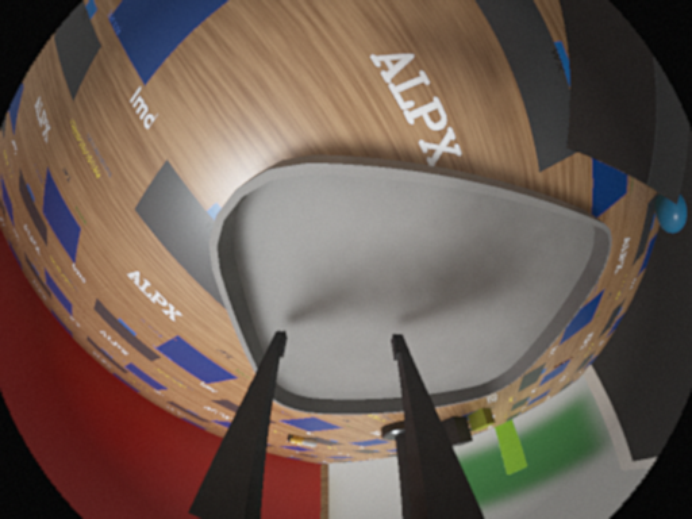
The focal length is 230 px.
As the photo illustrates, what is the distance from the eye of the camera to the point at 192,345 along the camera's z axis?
0.178 m

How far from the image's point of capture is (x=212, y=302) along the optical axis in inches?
5.63

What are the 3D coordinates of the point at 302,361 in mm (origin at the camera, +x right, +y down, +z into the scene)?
(-37, 86, 178)

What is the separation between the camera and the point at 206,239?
0.115 m

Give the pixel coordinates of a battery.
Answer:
[302, 439]

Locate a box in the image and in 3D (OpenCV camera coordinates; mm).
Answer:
(458, 430), at (205, 310, 299)

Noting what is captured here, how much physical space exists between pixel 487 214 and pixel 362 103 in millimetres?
84

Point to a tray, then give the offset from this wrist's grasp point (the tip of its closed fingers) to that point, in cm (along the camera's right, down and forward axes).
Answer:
(399, 276), offset (3.5, -4.0, -1.3)

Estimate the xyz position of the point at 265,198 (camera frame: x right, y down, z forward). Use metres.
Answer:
(-0.038, -0.029, 0.101)

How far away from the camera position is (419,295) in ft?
0.450

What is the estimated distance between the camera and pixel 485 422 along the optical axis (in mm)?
297

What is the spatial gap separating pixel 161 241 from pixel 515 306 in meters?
0.265

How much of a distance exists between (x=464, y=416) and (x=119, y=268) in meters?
0.565

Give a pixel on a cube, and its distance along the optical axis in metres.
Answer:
(481, 419), 0.308 metres

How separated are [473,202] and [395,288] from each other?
6.7 cm

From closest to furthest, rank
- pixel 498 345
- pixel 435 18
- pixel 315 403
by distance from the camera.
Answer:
1. pixel 435 18
2. pixel 498 345
3. pixel 315 403

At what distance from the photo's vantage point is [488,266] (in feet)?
0.414

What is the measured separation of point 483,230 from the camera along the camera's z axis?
0.112 meters

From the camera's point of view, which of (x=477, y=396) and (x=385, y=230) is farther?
(x=477, y=396)

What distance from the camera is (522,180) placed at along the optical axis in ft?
0.318

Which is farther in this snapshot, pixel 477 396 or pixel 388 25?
pixel 477 396
